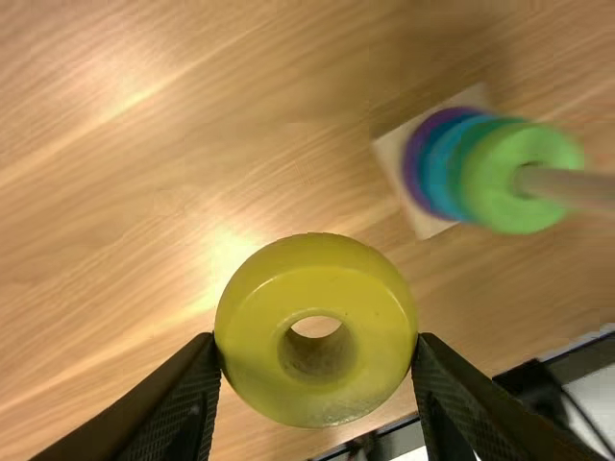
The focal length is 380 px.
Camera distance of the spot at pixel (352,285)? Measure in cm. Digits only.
7.8
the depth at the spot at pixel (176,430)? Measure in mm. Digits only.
56
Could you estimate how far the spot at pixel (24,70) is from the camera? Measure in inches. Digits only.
10.8
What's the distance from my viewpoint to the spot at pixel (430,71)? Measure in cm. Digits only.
27.5
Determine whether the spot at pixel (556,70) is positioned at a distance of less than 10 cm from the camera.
No
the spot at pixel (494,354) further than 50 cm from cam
No
